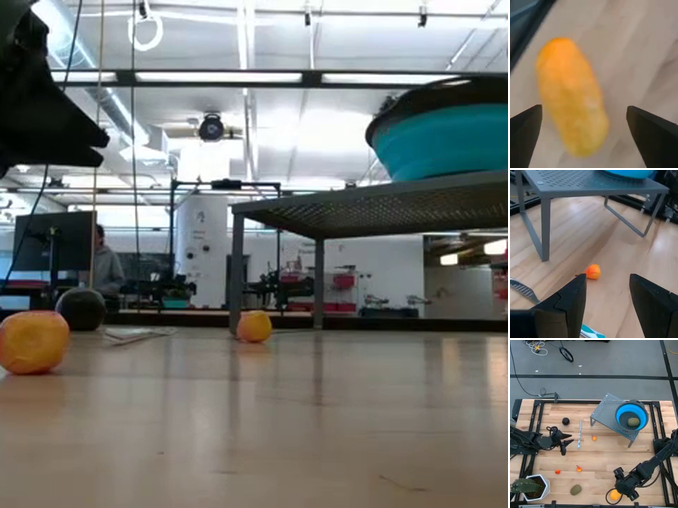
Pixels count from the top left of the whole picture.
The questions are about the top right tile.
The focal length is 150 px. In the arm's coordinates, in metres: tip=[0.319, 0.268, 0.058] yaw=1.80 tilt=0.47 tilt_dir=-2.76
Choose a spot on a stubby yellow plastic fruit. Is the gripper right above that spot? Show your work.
Stubby yellow plastic fruit: at (572, 95)
Spot straight below the gripper: (586, 107)
Error right in the picture ≈ -0.013 m
Error up in the picture ≈ 0.012 m
Picture right, in the arm's axes = (cos(yaw), sin(yaw)) = (cos(1.80), sin(1.80)) = (-0.227, 0.974)
Picture up, in the arm's axes = (-sin(yaw), cos(yaw)) = (-0.974, -0.227)
Move = error right · picture right + error up · picture up = -0.013 · (-0.227, 0.974) + 0.012 · (-0.974, -0.227) = (-0.009, -0.015) m
New position = tip + move = (0.319, 0.268) + (-0.009, -0.015) = (0.310, 0.253) m
Length of the move = √((-0.009)² + (-0.015)²) = 0.017 m
Lined up (within 0.02 m)? 0.017 < 0.02, so yes
